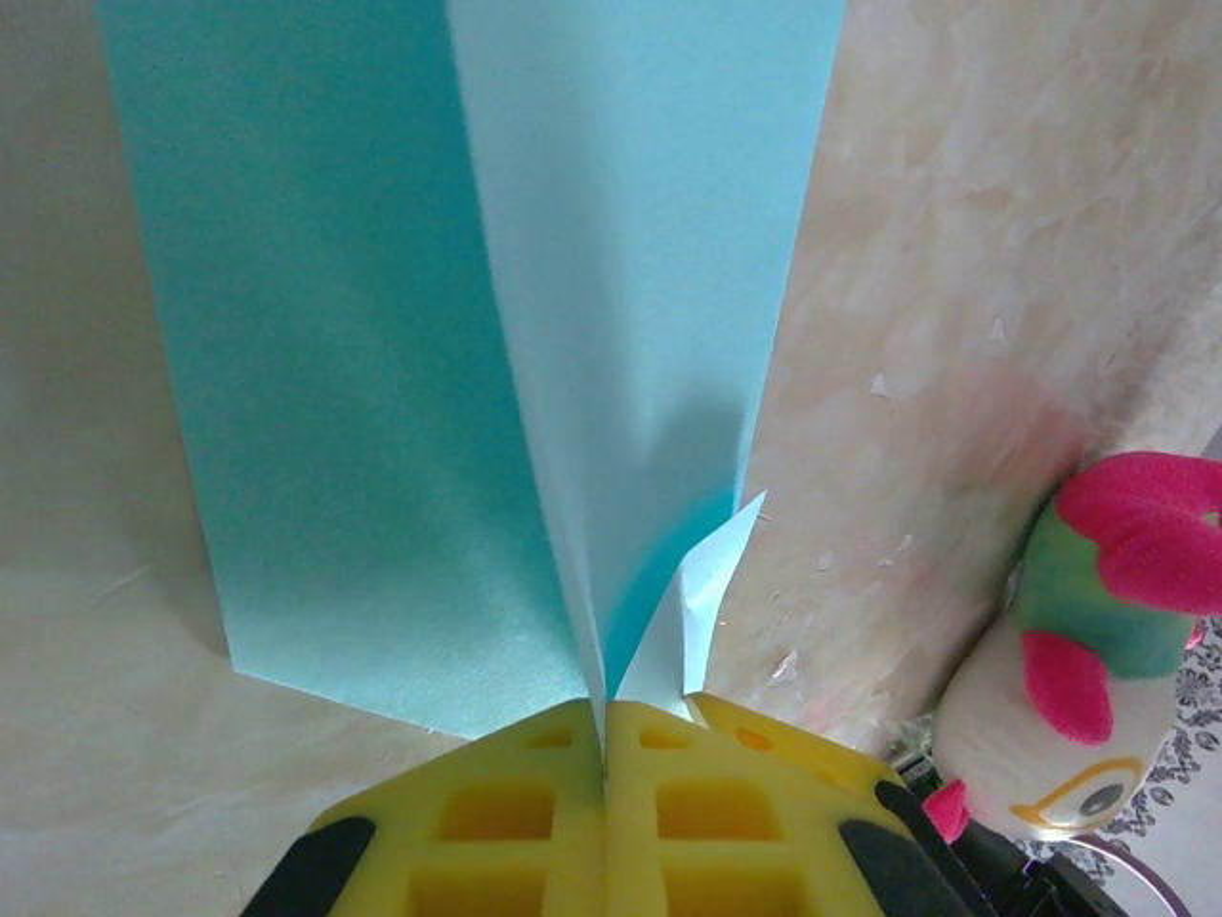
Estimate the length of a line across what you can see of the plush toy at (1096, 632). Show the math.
Real span ≈ 18.1 cm
Edges: (997, 830), (1184, 458)
Span in pixels = √((1184 − 997)² + (830 − 458)²) = 416 px
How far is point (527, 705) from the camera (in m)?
0.147
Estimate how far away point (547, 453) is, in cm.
11.6
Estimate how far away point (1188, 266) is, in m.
0.283
